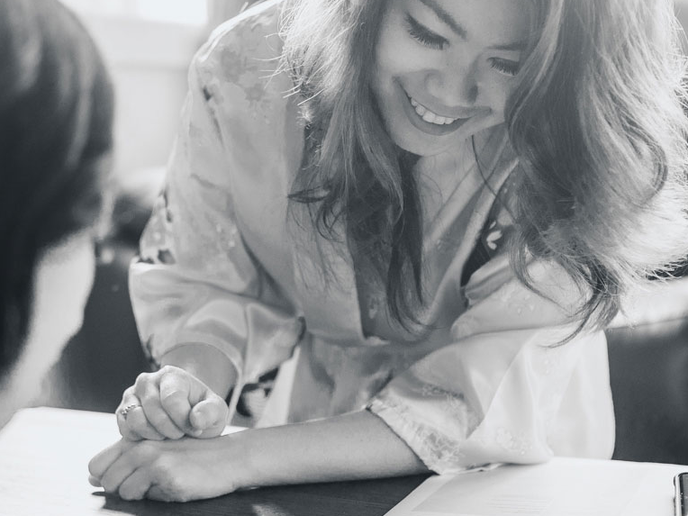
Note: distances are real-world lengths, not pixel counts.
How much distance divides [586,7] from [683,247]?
329 mm

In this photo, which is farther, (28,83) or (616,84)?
(616,84)

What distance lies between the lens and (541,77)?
1.31 metres

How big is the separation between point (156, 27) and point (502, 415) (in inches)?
103

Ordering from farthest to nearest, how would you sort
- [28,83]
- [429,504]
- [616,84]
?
[616,84], [429,504], [28,83]

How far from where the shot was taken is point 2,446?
1375 mm

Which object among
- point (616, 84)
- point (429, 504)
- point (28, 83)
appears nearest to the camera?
point (28, 83)

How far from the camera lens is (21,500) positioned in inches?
46.0

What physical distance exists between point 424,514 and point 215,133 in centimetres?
65

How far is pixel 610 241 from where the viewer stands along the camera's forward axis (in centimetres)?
140

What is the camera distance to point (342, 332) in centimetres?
161

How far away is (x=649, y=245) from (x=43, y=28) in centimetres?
98

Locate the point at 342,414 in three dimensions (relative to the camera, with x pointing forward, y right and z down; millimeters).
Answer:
(1453, -1, 159)

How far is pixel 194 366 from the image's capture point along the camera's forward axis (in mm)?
1557

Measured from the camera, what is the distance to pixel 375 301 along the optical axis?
5.10 ft

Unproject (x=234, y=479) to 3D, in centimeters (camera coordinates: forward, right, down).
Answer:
(120, -9, 19)

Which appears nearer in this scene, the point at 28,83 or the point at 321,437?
the point at 28,83

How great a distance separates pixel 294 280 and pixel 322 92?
0.25 meters

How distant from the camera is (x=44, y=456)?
4.40 feet

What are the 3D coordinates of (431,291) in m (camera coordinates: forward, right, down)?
(1.57, 0.09, 0.04)

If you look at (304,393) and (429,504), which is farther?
(304,393)

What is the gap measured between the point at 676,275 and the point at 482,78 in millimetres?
1756

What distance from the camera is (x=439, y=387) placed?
137 centimetres
